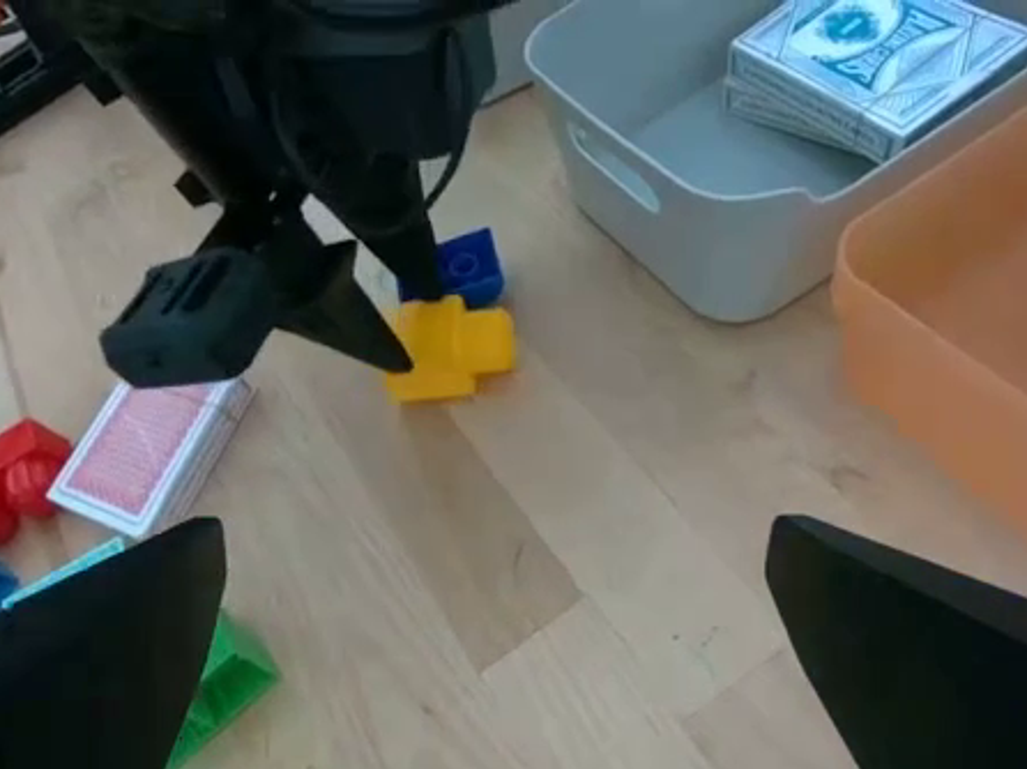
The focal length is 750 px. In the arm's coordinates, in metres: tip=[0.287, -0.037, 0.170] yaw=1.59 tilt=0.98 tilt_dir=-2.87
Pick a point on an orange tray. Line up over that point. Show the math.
Orange tray: pixel (917, 291)
Where the gripper would land: (635, 740)
Error right in the picture ~ 0.128 m
Error up in the picture ~ 0.148 m
Picture right, in the arm's axes = (cos(yaw), sin(yaw)) = (cos(1.59), sin(1.59)) = (-0.019, 1.000)
Picture up, in the arm's axes = (-sin(yaw), cos(yaw)) = (-1.000, -0.019)
Move = error right * picture right + error up * picture up = 0.128 * (-0.019, 1.000) + 0.148 * (-1.000, -0.019) = (-0.150, 0.125) m
Target = tip + move = (0.287, -0.037) + (-0.150, 0.125) = (0.137, 0.088) m
Distance to move = sqrt((-0.150)**2 + 0.125**2) = 0.195 m
Lined up to begin with (within 0.02 m)? 0.195 >= 0.02, so no
